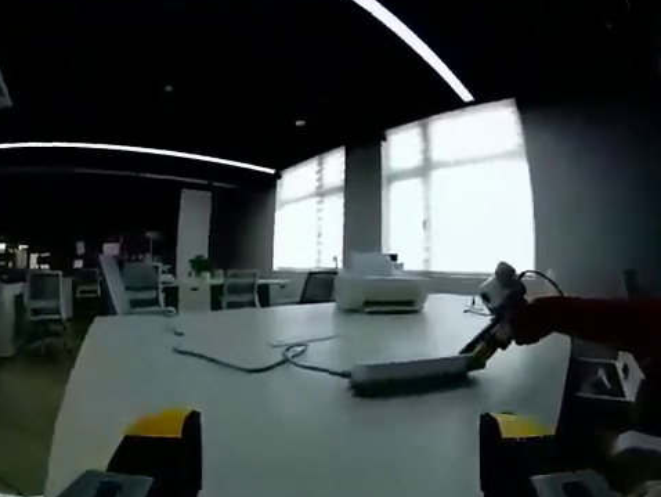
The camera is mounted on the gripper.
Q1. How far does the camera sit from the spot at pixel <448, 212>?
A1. 2841 mm

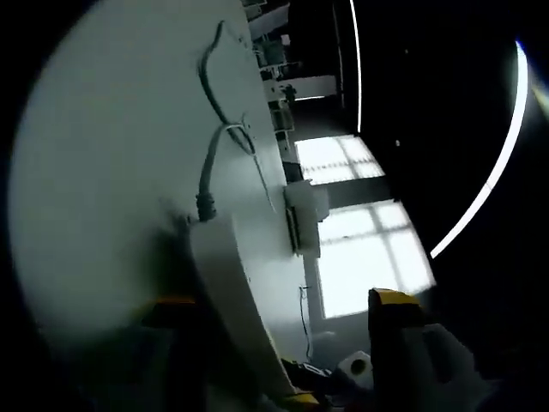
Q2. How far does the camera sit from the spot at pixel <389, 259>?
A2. 2354 mm

